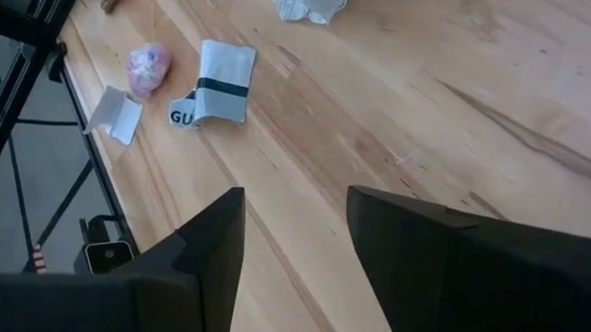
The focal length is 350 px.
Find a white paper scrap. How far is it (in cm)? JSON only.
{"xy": [117, 111], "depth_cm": 40.0}
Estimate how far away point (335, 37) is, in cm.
25.3
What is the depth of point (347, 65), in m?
0.244
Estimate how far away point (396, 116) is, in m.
0.217
